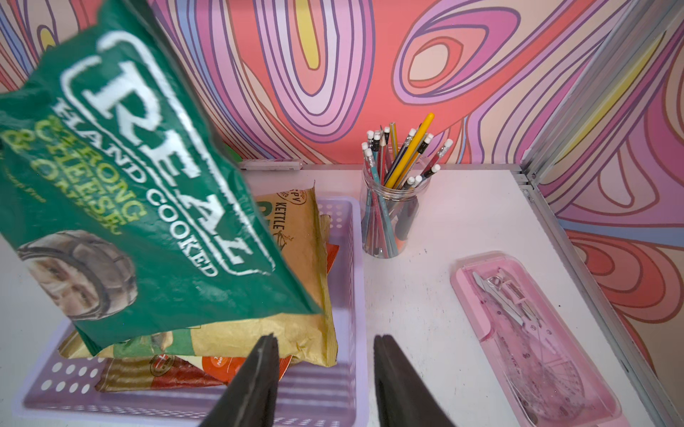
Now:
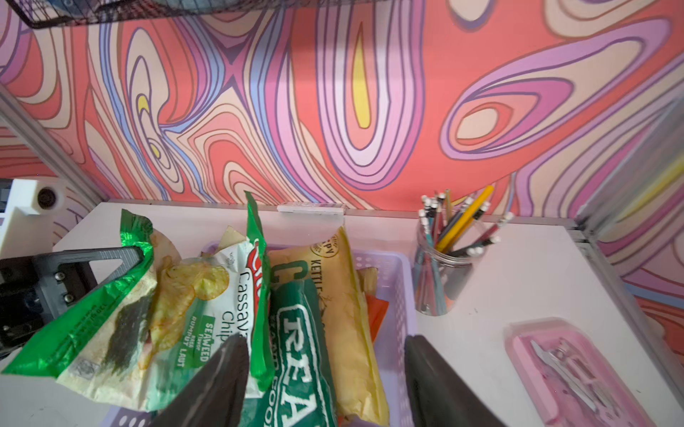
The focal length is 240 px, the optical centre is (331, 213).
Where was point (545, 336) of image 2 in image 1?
[485, 267]
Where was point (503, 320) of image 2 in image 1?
[450, 257]
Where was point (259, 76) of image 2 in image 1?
[187, 0]
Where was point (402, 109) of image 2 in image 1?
[352, 45]
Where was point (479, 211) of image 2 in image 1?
[423, 144]
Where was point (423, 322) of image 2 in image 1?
[375, 264]
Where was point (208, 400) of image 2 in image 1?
on the gripper
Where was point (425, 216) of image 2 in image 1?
[370, 150]
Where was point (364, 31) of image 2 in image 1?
out of view
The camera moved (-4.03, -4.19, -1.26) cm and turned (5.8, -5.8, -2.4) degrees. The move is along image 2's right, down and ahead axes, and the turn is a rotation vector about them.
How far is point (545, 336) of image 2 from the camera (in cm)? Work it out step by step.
Same point in image 1: (485, 267)
Lens distortion: small, but non-square pixels can throw off triangulation
Estimated depth ~ 33.7 cm
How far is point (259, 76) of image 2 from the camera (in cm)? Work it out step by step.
Same point in image 1: (187, 0)
Lens distortion: small, but non-square pixels can throw off triangulation
Estimated depth ~ 42.1 cm
